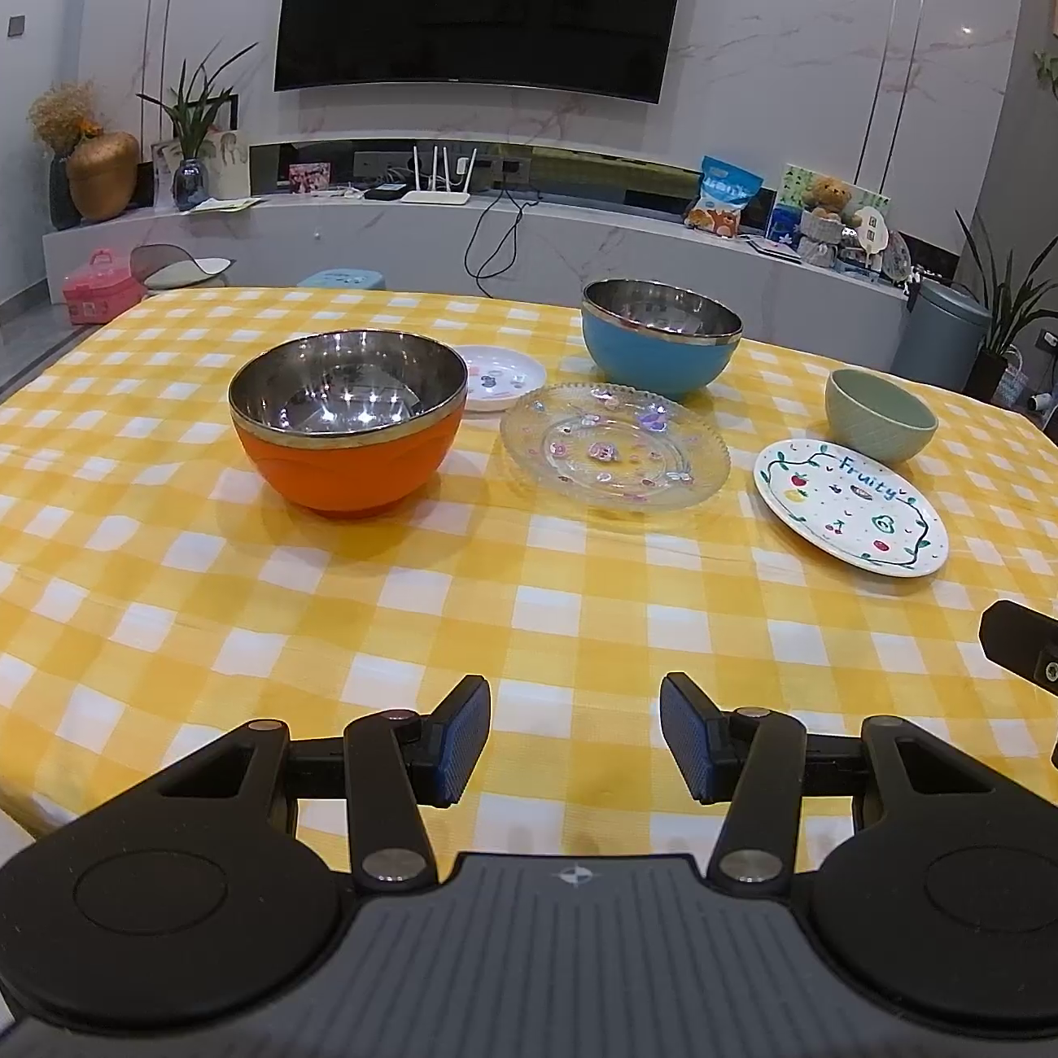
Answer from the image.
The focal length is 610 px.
Prompt: Locate the counter and estimate the distance from the camera (inches).
Response: x=163, y=587, 9.9 inches

Prompt: Where in the image can you see a painted plate?
Response: x=853, y=505

Prompt: Give the pixel coordinates of a small white saucer.
Response: x=500, y=378

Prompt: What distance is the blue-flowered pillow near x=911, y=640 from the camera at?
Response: I can't tell, because I don't see any blue-flowered pillow.

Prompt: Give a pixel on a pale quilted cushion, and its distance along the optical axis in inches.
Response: I can't see the pale quilted cushion here.

Prompt: width of the blue bowl?
Response: 4.5 inches

